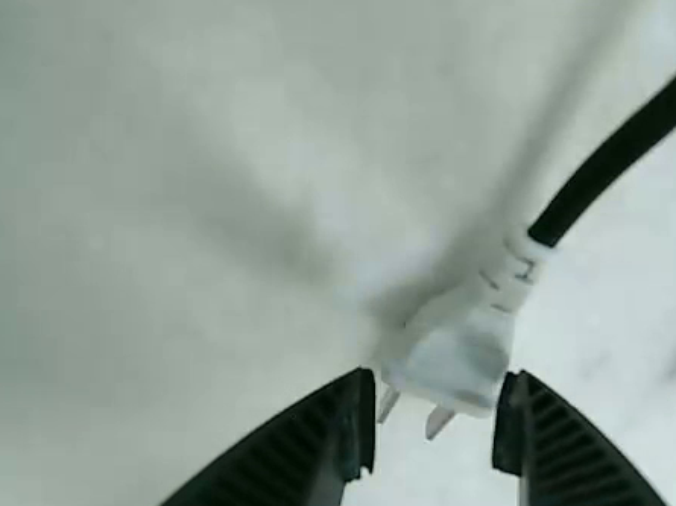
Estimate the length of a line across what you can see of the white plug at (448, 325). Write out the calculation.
Physical size ~ 1.9 cm
Edge pixels: (414, 313), (510, 347)
Apparent size = sqrt((510 - 414)**2 + (347 - 313)**2) = 102 px
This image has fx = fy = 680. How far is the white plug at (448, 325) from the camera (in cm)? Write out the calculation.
Depth = focal length * physical size / apparent size = 680 * 1.9 / 102 = 12.7 cm
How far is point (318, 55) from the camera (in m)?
0.097
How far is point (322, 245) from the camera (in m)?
0.121
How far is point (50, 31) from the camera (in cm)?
9.6
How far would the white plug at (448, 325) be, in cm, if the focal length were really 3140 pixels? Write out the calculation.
Depth = focal length * physical size / apparent size = 3140 * 1.9 / 102 = 58.5 cm
